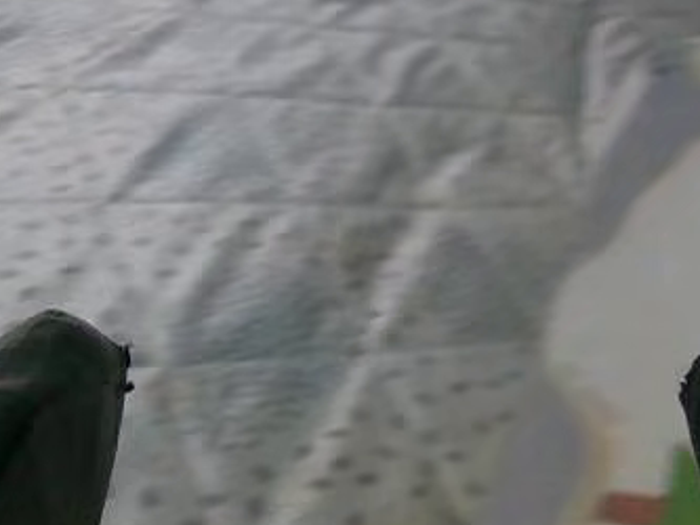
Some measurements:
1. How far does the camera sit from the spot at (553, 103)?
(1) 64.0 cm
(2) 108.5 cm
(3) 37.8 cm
1
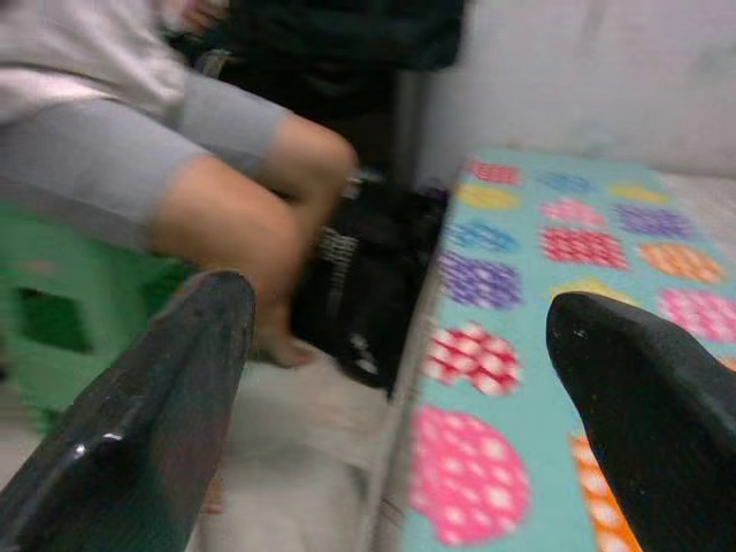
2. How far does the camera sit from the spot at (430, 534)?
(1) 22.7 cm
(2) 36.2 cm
2
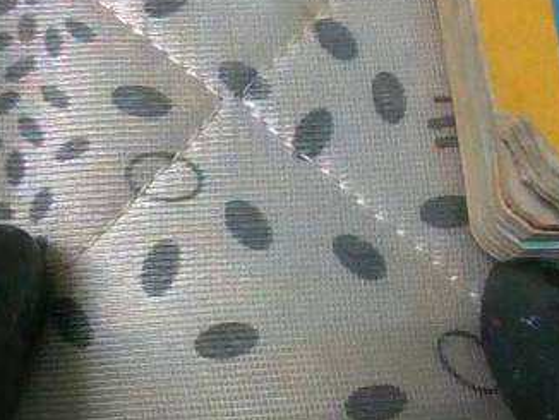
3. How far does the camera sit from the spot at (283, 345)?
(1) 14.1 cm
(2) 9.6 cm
2
